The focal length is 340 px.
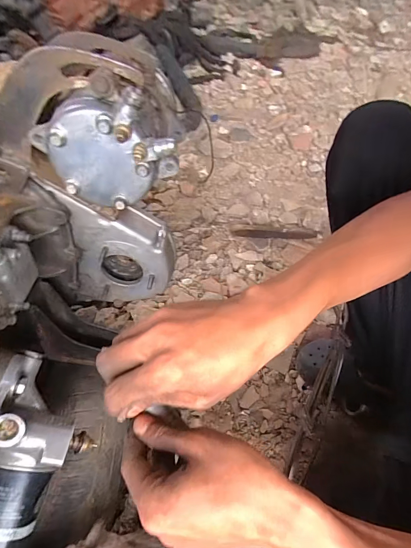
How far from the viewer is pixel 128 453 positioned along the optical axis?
0.237m

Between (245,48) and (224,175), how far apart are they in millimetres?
787

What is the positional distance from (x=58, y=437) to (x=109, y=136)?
0.333 metres

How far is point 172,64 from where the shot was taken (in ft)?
4.640

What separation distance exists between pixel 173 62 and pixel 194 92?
0.123 meters

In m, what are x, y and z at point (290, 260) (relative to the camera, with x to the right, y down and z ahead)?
(0.235, -0.029, 0.906)

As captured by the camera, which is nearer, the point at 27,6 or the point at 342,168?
the point at 342,168

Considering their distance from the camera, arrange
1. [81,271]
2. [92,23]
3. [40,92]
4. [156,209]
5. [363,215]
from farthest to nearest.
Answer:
[92,23] > [156,209] > [81,271] > [40,92] > [363,215]

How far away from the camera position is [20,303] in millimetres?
459

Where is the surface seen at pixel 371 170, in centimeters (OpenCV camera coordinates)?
(20.8, -12.6, 41.8)

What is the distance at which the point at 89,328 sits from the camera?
62.6 cm

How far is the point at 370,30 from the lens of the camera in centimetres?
152.4

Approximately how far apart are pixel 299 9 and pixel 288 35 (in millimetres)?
259

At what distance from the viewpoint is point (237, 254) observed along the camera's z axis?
934 millimetres

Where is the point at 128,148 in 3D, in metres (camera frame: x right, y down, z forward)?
(-0.079, -0.131, 0.401)

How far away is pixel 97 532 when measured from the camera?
0.464m

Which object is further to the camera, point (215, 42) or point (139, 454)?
point (215, 42)

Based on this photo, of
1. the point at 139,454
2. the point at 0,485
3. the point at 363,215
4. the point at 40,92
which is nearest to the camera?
the point at 139,454

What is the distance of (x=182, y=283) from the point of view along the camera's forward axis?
0.908 m

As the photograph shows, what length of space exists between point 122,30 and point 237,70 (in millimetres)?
451

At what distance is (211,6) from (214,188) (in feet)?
4.138

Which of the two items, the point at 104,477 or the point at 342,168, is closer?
the point at 342,168

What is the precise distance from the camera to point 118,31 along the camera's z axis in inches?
50.77
